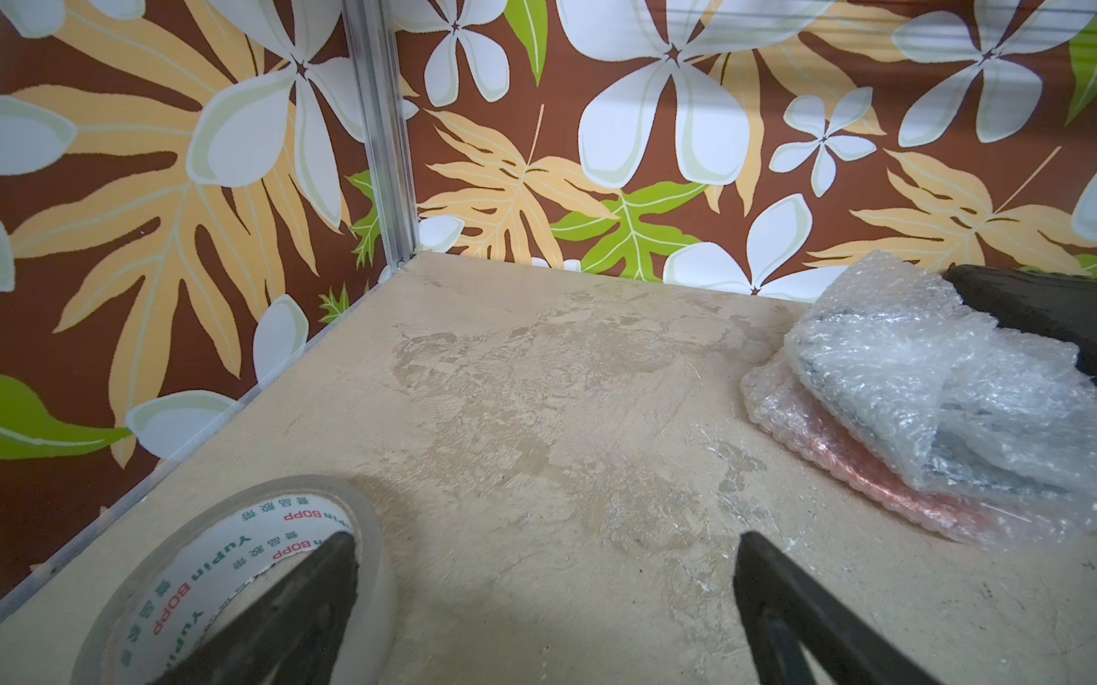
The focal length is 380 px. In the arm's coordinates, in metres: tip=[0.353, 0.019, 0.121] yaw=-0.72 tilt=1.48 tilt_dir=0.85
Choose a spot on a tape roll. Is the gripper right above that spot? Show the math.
Tape roll: pixel (276, 519)
Spot straight below the gripper: below the image
Error right in the image ≈ -0.127 m
Error up in the image ≈ 0.059 m
Image right, in the arm's axes = (cos(yaw), sin(yaw)) = (cos(-0.72), sin(-0.72)) = (0.752, -0.659)
Image up, in the arm's axes = (-sin(yaw), cos(yaw)) = (0.659, 0.752)
Move = error right × image right + error up × image up = -0.127 × (0.752, -0.659) + 0.059 × (0.659, 0.752) = (-0.057, 0.128) m
New position = tip + move = (0.353, 0.019) + (-0.057, 0.128) = (0.296, 0.147) m
Distance to move = √((-0.057)² + 0.128²) = 0.140 m
Lined up (within 0.02 m)? 0.140 ≥ 0.02, so no
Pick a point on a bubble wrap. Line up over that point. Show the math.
Bubble wrap: pixel (969, 401)
Spot straight below the gripper: below the image
Error right in the image ≈ 0.250 m
Error up in the image ≈ 0.118 m
Image right, in the arm's axes = (cos(yaw), sin(yaw)) = (cos(-0.72), sin(-0.72)) = (0.752, -0.659)
Image up, in the arm's axes = (-sin(yaw), cos(yaw)) = (0.659, 0.752)
Move = error right × image right + error up × image up = 0.250 × (0.752, -0.659) + 0.118 × (0.659, 0.752) = (0.266, -0.076) m
New position = tip + move = (0.353, 0.019) + (0.266, -0.076) = (0.619, -0.057) m
Distance to move = √(0.266² + (-0.076)²) = 0.277 m
Lined up already (within 0.02 m)? 0.277 ≥ 0.02, so no
